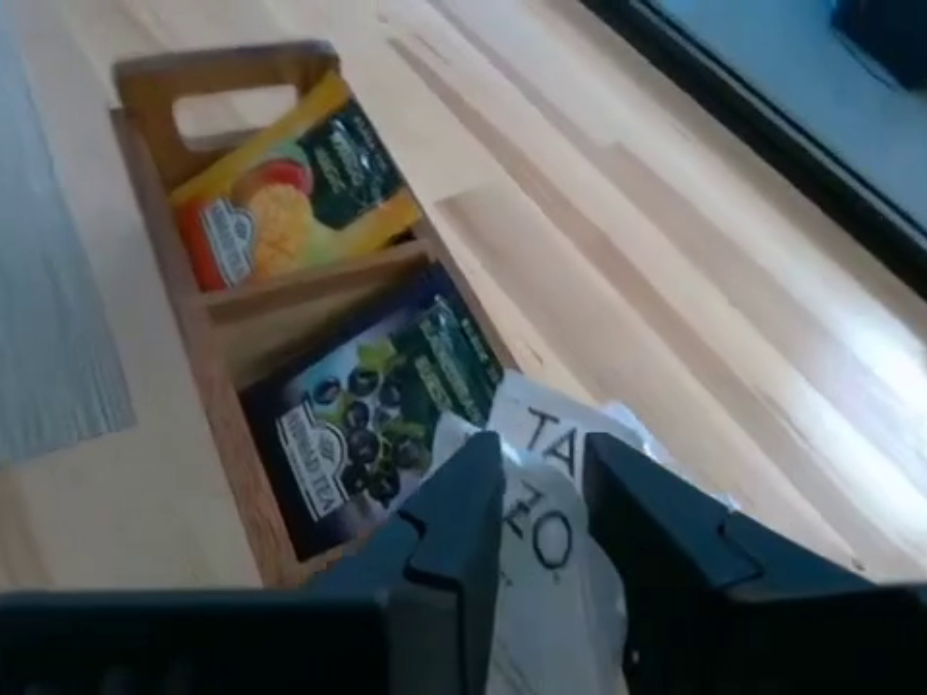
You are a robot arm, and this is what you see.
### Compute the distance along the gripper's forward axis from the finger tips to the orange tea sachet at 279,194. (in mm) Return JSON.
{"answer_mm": 110}

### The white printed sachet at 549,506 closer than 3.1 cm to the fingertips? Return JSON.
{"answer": true}

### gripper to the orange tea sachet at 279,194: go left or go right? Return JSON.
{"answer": "left"}

